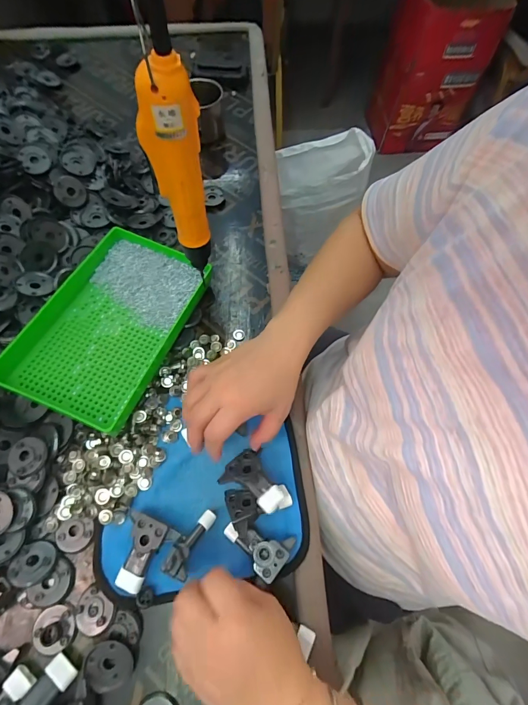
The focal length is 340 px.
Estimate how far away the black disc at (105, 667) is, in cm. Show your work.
Edge pixels: (107, 639), (107, 693)
Real size ≈ 4.8 cm
Size in the image = 693 − 639 = 54 px
Depth = focal length × real size / size in the image = 340 × 4.8 / 54 = 30.2 cm
